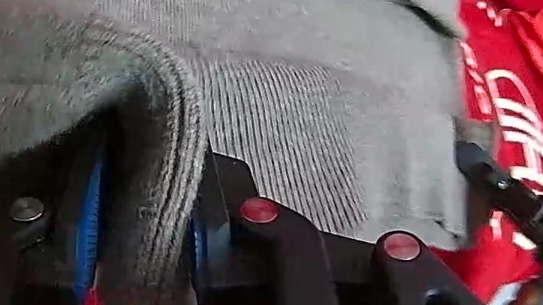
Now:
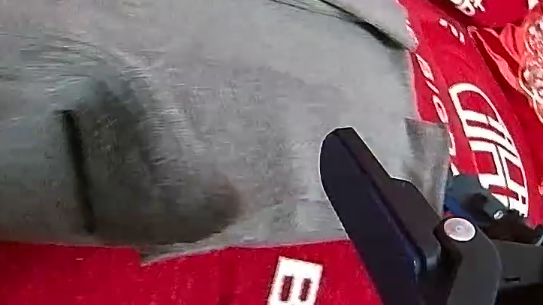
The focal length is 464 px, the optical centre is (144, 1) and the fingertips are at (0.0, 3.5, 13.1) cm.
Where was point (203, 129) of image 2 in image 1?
[262, 145]
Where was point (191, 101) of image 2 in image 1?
[249, 110]
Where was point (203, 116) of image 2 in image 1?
[263, 129]
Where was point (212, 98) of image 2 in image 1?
[273, 106]
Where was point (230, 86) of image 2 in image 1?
[293, 92]
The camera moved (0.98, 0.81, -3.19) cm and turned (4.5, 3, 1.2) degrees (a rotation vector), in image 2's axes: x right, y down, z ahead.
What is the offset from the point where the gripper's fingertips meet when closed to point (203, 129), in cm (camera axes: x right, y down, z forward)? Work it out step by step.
Match in image 1: (262, 145)
Lens distortion: small
With the camera's turn undone = (262, 145) rotated by (-4.5, -3, -1.2) degrees = (243, 182)
Parallax in y = 182 - 129 = 53 px
Pixels from centre = 182 - 1 = 181 px
Depth = (focal length * move down - pixels from centre * move ahead) / parallax = (464 * 0.81 - 181 * (-3.19)) / 53 = (375.84 - (-577.39)) / 53 = 953.23 / 53 = 18.0 cm
Right of the camera = (x - centre x) * depth / focal length = (203 - 144) * 18.0 / 464 = 2.3 cm
Down from the camera = (y - centre y) * depth / focal length = (129 - 1) * 18.0 / 464 = 5.0 cm
From the fingertips = (right, down, depth) - fingertips = (2.3, 5.0, 18.0) - (0.0, 3.5, 13.1) = (2.3, 1.5, 4.9) cm
Is that point where the fingertips would close? no
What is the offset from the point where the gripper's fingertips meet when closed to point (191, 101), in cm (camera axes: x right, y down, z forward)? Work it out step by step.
Match in image 1: (249, 110)
Lens distortion: small
With the camera's turn undone = (249, 110) rotated by (-4.5, -3, -1.2) degrees = (228, 146)
Parallax in y = 146 - 101 = 45 px
Pixels from centre = 146 - 1 = 145 px
Depth = (focal length * move down - pixels from centre * move ahead) / parallax = (464 * 0.81 - 145 * (-3.19)) / 45 = (375.84 - (-462.55)) / 45 = 838.39 / 45 = 18.6 cm
Right of the camera = (x - centre x) * depth / focal length = (191 - 144) * 18.6 / 464 = 1.9 cm
Down from the camera = (y - centre y) * depth / focal length = (101 - 1) * 18.6 / 464 = 4.0 cm
From the fingertips = (right, down, depth) - fingertips = (1.9, 4.0, 18.6) - (0.0, 3.5, 13.1) = (1.9, 0.5, 5.5) cm
Is that point where the fingertips would close? no
